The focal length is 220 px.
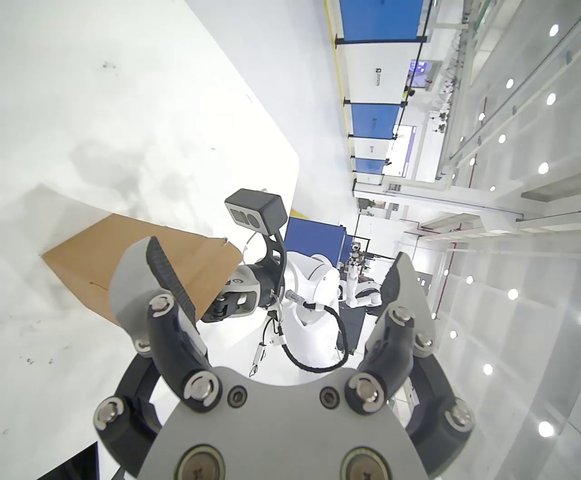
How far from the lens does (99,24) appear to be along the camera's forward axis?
7.14 inches

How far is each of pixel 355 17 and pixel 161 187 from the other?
358.0 cm

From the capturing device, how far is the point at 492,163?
632.3cm

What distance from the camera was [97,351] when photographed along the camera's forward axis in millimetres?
256

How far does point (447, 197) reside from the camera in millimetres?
6167

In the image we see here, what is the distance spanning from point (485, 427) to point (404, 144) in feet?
26.663

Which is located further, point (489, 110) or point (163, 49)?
point (489, 110)

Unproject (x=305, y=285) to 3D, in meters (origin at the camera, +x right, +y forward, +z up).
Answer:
(0.032, 0.312, -0.056)

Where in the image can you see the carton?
(82, 259)

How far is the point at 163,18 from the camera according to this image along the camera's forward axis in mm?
235

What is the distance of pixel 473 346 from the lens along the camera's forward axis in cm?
622.3

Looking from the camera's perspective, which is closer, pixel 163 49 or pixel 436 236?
pixel 163 49

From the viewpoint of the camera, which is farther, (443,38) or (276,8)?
(443,38)

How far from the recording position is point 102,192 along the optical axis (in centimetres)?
22.8

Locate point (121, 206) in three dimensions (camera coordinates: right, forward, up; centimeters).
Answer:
(-19.1, 25.0, 4.6)

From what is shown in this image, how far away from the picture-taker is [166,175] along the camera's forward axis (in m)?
0.297

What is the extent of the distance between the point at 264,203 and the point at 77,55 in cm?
21.9

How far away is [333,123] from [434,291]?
23.286 feet
